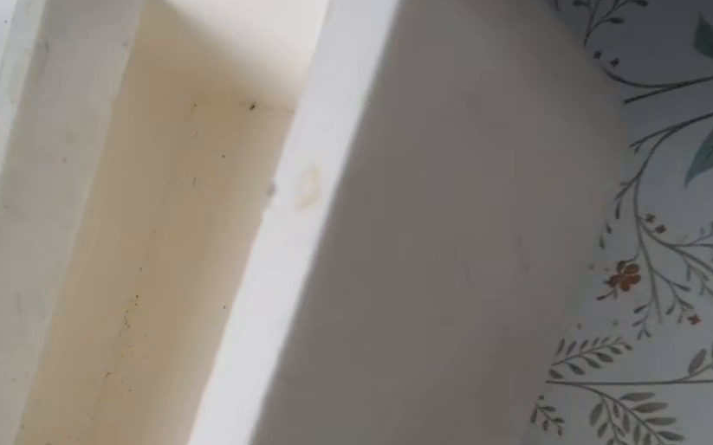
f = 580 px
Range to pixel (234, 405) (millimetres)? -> 76 mm, roughly.
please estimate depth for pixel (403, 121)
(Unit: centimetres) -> 8.1 cm.
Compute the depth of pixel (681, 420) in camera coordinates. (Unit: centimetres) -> That's 24.3 cm.
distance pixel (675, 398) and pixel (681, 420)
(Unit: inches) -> About 0.3 in, straight-line.
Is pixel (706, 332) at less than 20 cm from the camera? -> no
